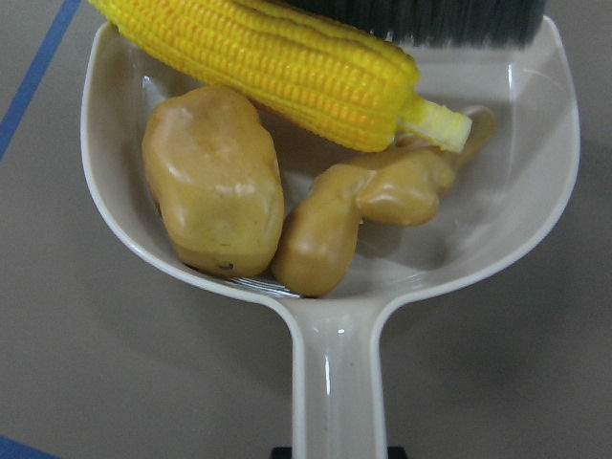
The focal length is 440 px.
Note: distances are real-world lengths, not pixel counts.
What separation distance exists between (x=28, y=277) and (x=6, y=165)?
2.57 inches

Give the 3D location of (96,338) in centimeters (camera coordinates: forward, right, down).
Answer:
(22.2, -10.5, 5.3)

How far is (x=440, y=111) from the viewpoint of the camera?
7.91 inches

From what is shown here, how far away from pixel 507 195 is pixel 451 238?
3.7cm

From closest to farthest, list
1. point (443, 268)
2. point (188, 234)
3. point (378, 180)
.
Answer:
point (188, 234) < point (378, 180) < point (443, 268)

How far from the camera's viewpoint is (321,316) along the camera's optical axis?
0.532 ft

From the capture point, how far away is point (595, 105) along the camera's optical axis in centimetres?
24.8

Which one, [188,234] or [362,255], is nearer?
[188,234]

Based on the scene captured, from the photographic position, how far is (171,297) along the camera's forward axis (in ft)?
0.74

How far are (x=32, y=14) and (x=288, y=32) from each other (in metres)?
0.18

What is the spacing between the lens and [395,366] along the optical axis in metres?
0.22

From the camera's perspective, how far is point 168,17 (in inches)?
7.59

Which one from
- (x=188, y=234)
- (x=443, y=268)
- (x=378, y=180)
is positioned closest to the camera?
(x=188, y=234)

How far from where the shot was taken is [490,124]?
0.771ft

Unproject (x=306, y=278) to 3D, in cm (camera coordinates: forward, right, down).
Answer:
(19.4, 0.0, 2.0)

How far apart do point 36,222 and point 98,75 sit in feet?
0.28

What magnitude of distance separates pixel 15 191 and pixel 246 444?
18.1 cm

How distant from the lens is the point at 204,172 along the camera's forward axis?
180 millimetres

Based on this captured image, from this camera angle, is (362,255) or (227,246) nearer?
(227,246)

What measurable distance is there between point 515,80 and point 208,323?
0.700ft

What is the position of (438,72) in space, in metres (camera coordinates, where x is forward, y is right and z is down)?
(0.253, 0.075, -0.091)

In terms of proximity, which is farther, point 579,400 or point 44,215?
point 44,215

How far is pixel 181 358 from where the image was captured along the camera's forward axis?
0.721 ft
